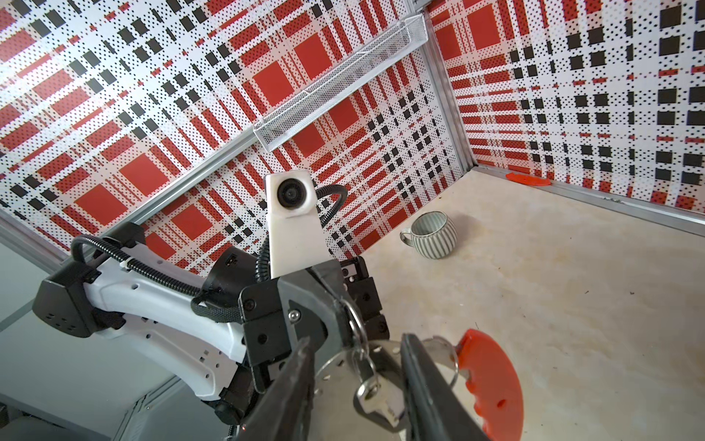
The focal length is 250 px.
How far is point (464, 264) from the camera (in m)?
0.53
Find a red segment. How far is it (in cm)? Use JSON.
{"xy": [99, 203], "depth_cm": 56.7}
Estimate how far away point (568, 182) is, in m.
0.57
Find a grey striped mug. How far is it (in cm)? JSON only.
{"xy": [431, 236], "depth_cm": 53.4}
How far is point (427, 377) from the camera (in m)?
0.07
